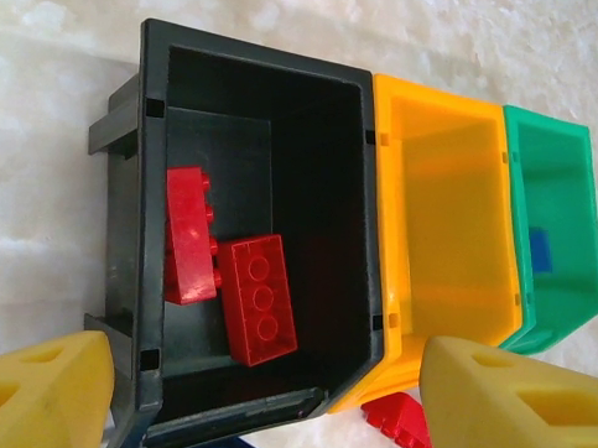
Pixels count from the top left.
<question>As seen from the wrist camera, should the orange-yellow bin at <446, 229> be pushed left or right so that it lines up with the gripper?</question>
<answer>left</answer>
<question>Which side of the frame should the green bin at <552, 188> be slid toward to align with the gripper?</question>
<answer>left</answer>
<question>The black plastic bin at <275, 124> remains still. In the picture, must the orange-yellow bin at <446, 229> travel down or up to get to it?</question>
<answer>up</answer>
